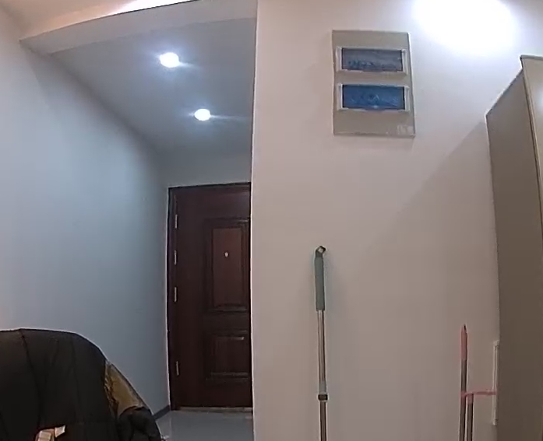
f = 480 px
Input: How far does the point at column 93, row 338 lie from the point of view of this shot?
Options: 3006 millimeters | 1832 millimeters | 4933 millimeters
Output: 3006 millimeters
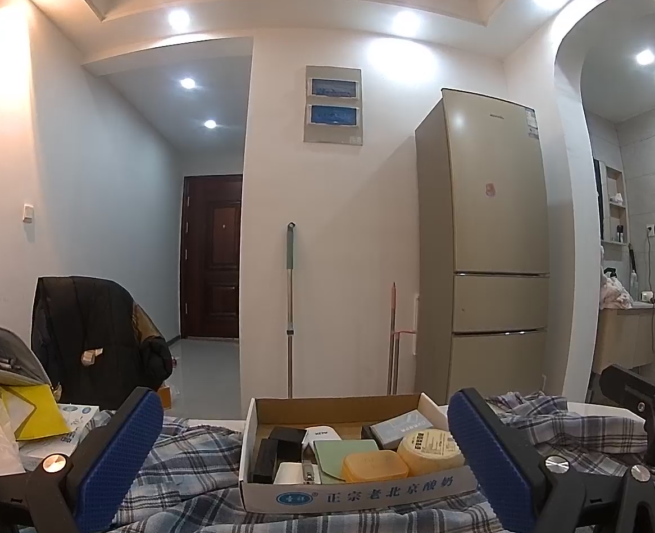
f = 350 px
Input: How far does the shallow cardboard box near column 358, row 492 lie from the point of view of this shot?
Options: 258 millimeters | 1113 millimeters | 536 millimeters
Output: 258 millimeters
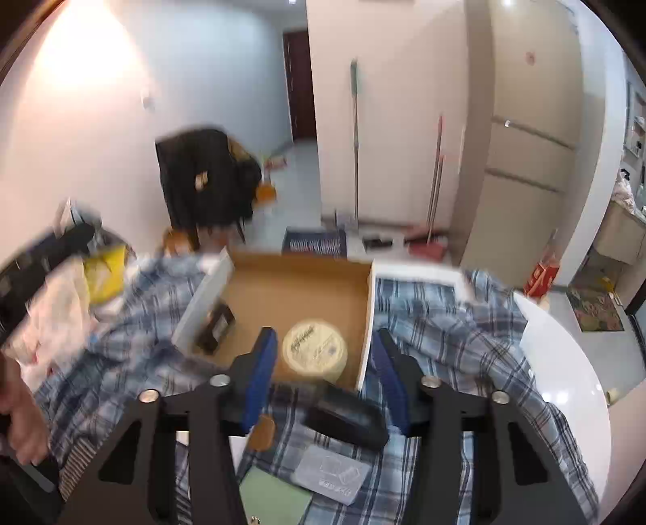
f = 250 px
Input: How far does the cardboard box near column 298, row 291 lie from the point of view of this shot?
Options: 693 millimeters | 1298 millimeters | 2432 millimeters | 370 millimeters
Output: 370 millimeters
